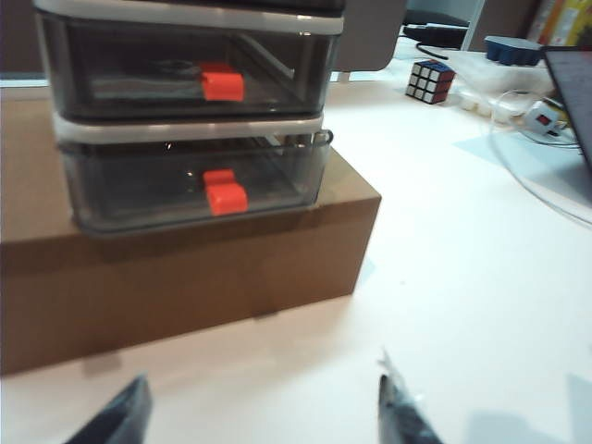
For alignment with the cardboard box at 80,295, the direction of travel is left.
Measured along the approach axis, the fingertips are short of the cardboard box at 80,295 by 11.6cm.
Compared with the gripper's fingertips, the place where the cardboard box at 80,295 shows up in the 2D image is higher.
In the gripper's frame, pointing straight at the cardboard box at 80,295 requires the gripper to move down.
